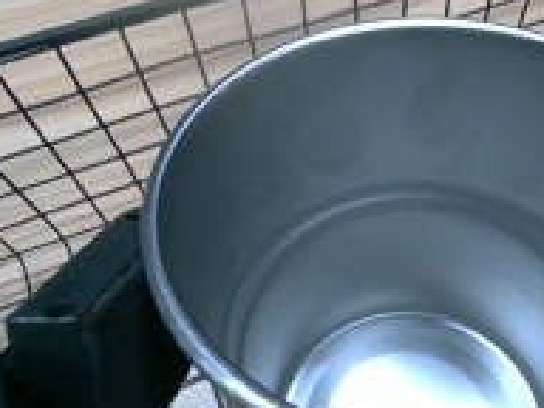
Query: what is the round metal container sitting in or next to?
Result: it's in or right next to a black wire basket.
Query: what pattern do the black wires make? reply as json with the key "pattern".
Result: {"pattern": "grid"}
Query: Depth estimate for pixel (46,72), please.
Result: approx. 22.8 cm
Query: How far from the camera would you say the steel cup at (446,284) is?
Result: approx. 13.0 cm
Query: What depth would a depth sensor at the camera report for pixel (267,151)?
Result: approx. 9.8 cm
Query: Which is nearer to the camera, would you say: pixel (355,114) or pixel (49,208)?
Result: pixel (355,114)
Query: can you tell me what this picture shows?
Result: it's a close-up looking down into an empty shiny metal cup, with a black wire grid and a light wood-look surface behind it and a black block-like part at the left.
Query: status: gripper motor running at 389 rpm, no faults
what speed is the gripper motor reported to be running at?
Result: the gripper motor is reported at 389 rpm.
